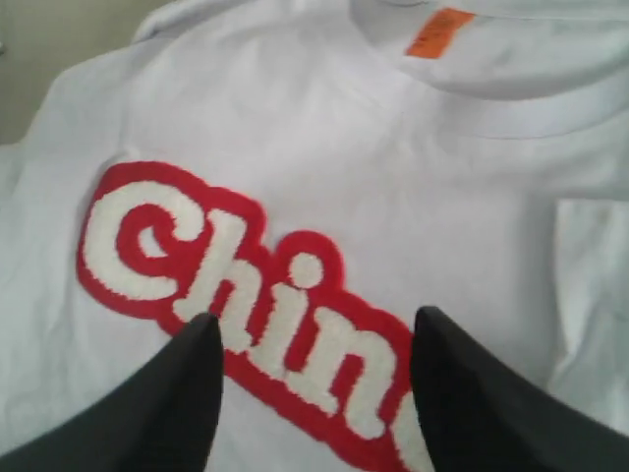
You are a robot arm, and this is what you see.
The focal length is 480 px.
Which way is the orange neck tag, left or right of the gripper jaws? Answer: right
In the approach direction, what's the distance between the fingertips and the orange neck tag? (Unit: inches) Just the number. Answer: 5
